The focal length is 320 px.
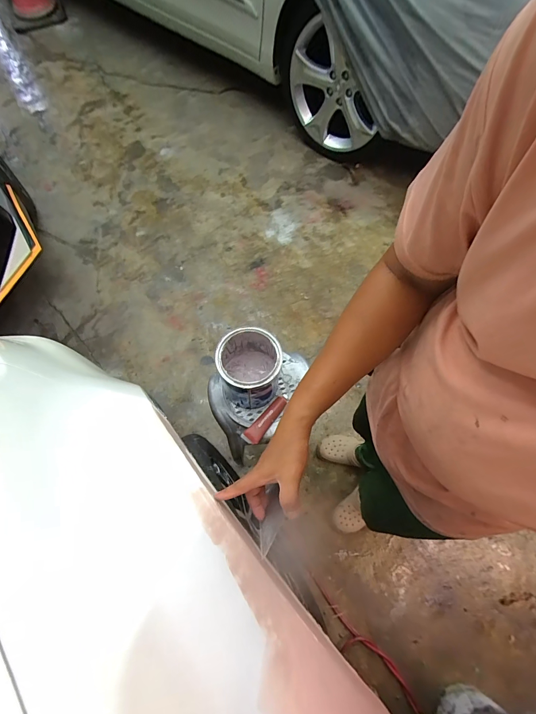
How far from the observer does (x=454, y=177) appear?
0.29 m

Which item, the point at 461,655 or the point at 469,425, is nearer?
the point at 469,425

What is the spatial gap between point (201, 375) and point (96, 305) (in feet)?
2.32

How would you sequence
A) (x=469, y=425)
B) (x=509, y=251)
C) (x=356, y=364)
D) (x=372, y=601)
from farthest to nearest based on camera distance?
(x=372, y=601) → (x=356, y=364) → (x=469, y=425) → (x=509, y=251)

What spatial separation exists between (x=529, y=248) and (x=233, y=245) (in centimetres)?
166.4

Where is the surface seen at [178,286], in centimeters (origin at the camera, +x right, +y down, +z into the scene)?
(-45.7, -34.7, 167.2)

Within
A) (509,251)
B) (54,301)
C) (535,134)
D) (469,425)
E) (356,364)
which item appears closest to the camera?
(535,134)

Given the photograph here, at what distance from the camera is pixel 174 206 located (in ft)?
6.24

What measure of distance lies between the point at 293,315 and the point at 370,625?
4.274 ft

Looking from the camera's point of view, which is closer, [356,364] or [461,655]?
[356,364]

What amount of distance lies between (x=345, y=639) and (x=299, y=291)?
146.0 cm

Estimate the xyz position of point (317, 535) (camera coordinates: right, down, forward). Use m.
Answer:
(0.192, 0.691, 1.177)

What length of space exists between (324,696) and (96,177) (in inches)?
101.14

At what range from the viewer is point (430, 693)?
0.99 m

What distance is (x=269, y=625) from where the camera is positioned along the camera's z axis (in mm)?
345

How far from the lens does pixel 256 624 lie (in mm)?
340

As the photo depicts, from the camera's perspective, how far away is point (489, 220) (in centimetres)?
24.8

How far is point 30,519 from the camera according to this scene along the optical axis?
347 mm

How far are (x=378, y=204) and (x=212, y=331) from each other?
1.18m

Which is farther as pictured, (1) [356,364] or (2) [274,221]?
(2) [274,221]

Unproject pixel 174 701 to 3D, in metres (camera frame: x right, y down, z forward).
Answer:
(-0.085, 0.317, 0.261)

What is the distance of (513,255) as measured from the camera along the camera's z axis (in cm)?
23.8

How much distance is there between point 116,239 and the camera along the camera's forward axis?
180.9cm
